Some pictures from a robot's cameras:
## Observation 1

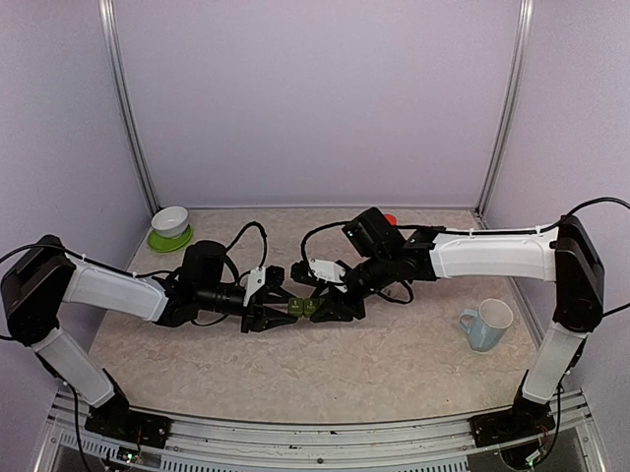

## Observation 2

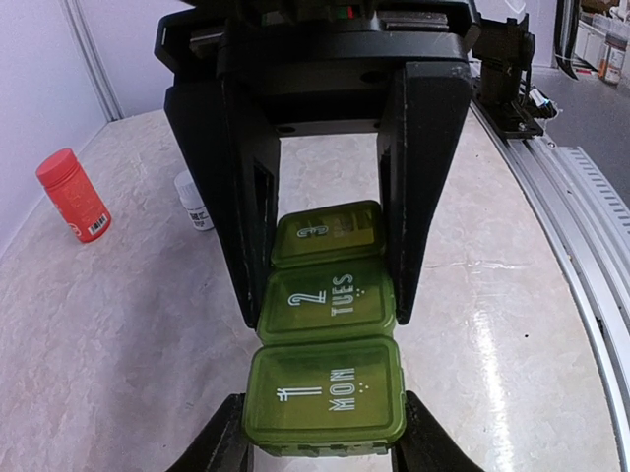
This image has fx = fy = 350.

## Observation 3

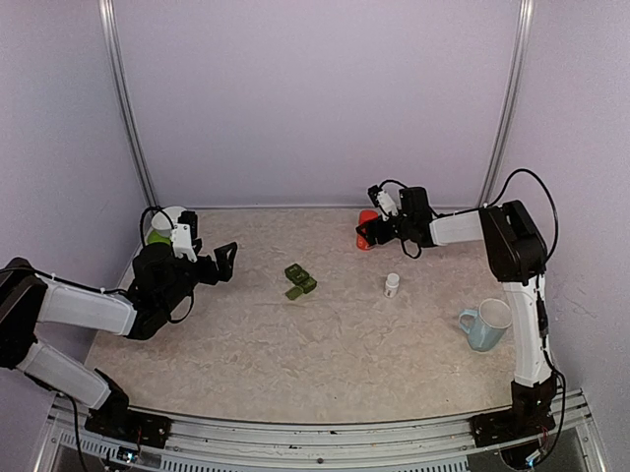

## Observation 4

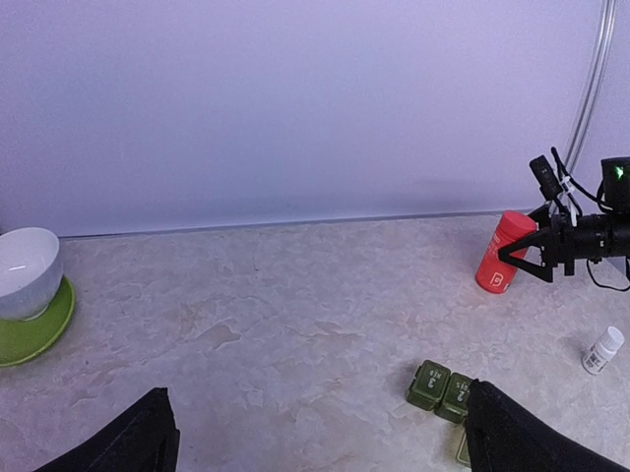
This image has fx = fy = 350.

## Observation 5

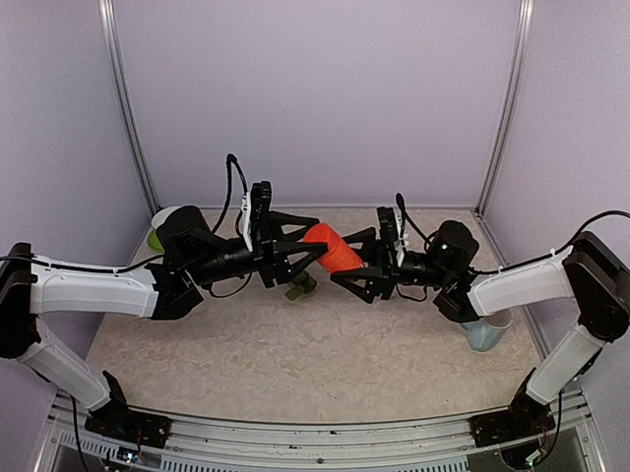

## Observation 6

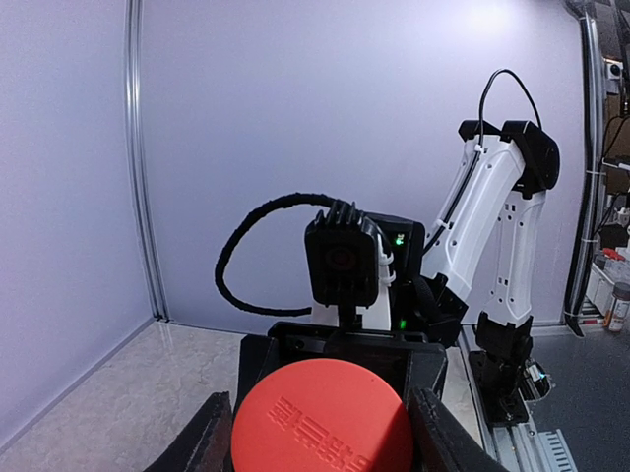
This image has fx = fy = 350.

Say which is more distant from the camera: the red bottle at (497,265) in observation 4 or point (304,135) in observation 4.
point (304,135) in observation 4

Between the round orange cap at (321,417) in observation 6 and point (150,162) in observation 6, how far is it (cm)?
81.4

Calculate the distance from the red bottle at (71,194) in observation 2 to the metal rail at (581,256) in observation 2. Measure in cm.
52.0

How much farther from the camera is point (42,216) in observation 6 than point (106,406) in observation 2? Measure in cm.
27.9

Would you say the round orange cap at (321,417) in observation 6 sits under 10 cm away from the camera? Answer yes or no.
yes

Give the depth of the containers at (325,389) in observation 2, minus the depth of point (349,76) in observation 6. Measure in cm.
-54.5

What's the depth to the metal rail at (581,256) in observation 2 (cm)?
25.1

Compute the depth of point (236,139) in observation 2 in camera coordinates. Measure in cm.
9.2

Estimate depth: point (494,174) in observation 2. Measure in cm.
34.5

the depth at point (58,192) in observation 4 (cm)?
40.3

